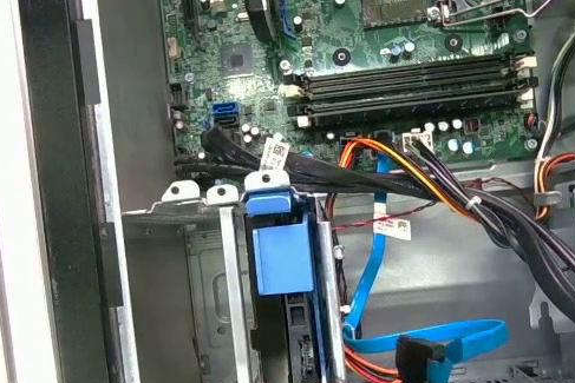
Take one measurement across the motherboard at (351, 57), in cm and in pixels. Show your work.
Real span: about 23.7 cm
Edges: (168, 57), (531, 57)
Span in pixels = 531 - 168 = 363 px
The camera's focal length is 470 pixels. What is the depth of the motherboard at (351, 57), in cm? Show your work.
Depth = focal length * real span / span in pixels = 470 * 23.7 / 363 = 30.7 cm
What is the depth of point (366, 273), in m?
0.266
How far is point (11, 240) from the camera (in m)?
0.354
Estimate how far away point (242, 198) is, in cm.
18.1
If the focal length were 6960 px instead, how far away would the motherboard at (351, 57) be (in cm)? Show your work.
Depth = focal length * real span / span in pixels = 6960 * 23.7 / 363 = 454.4 cm
